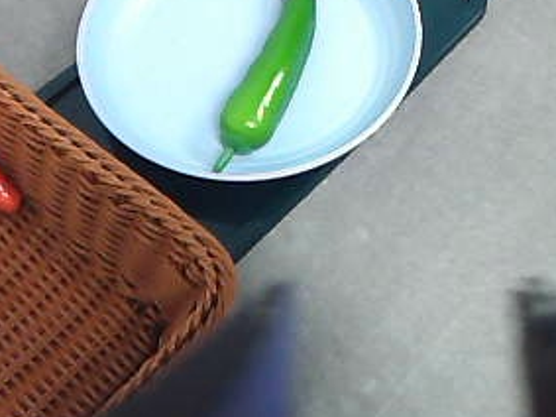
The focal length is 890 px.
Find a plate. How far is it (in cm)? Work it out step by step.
Position in the image: (179, 18)
Edge pixels: (77, 44), (419, 44)
Size in pixels = 419 - 77 = 342 px
Actual size: about 19.8 cm
Depth = focal length * actual size / size in pixels = 890 * 19.8 / 342 = 51.5 cm
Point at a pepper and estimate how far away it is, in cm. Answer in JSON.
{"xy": [254, 113], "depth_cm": 49.6}
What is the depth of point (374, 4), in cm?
55.9
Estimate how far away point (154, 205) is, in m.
0.425
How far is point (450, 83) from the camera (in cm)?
54.4
